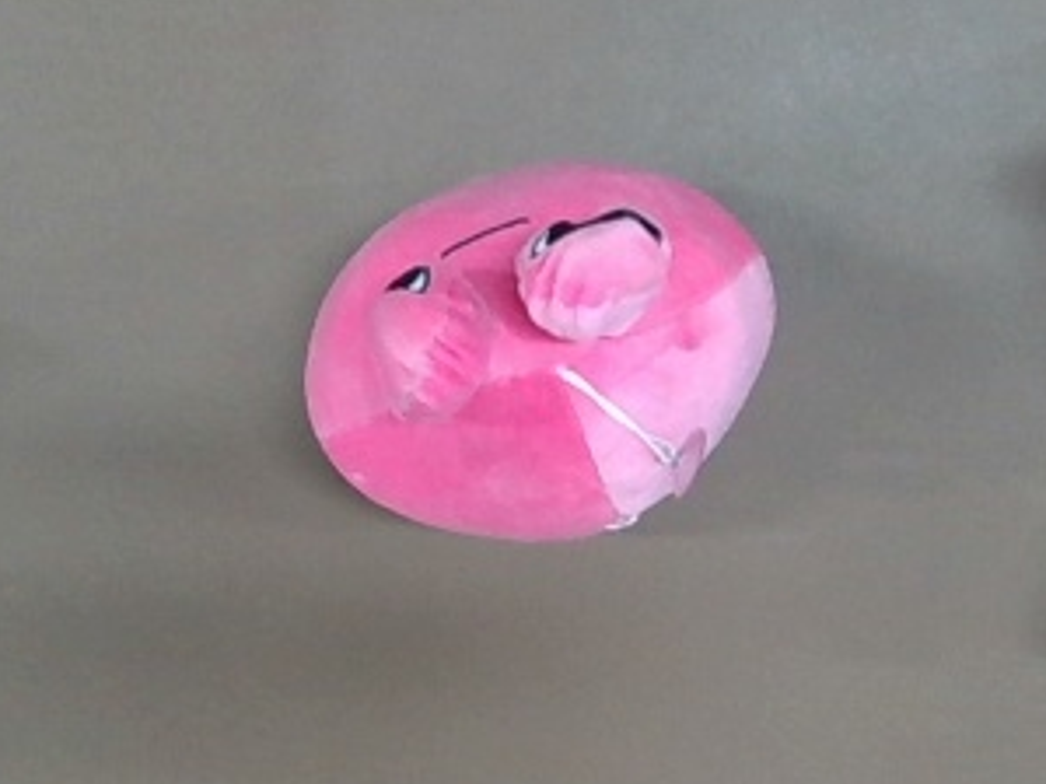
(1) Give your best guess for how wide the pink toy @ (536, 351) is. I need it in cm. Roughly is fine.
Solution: roughly 18 centimetres
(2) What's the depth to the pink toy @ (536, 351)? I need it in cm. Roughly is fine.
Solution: roughly 47 centimetres
